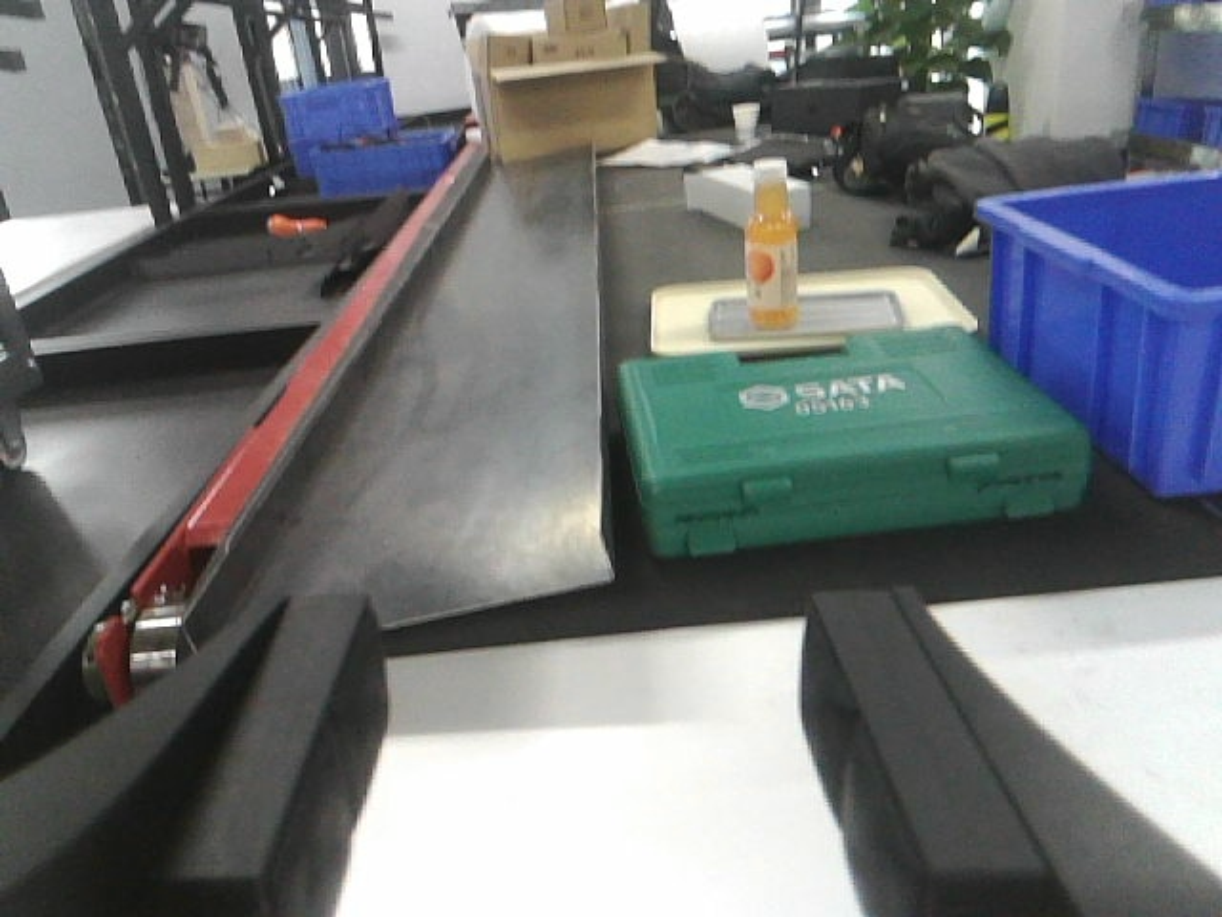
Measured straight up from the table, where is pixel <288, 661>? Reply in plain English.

Its height is 41.3 cm.

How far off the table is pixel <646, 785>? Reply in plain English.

It's 0.0 cm up.

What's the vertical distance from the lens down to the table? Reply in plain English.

The camera is at 48.2 cm.

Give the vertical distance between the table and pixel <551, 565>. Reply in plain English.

It's 7.8 cm up.

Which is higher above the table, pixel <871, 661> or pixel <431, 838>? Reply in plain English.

It's pixel <871, 661>.

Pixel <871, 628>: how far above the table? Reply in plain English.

Its height is 41.0 cm.

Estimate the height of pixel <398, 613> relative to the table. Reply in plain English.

Its height is 6.2 cm.

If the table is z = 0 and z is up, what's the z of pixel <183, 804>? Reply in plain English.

Its height is 41.7 cm.

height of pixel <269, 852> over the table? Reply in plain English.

Its height is 41.7 cm.

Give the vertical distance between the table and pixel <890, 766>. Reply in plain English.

It's 41.3 cm up.

